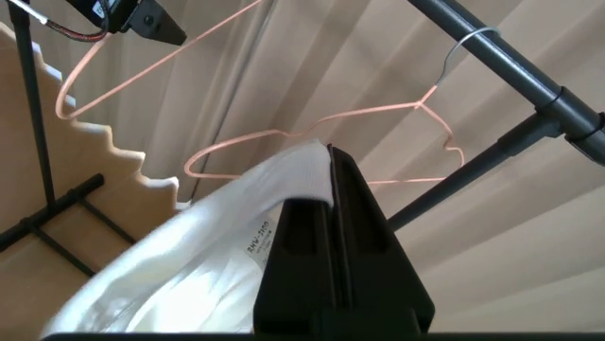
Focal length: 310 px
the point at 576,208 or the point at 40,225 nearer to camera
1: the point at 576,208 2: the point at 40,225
1: the point at 576,208
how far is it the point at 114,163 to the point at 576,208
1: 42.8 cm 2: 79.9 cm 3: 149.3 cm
3: 149.3 cm
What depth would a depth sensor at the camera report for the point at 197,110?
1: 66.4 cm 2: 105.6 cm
2: 105.6 cm
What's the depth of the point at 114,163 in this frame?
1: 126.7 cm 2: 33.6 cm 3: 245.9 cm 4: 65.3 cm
1: 126.7 cm
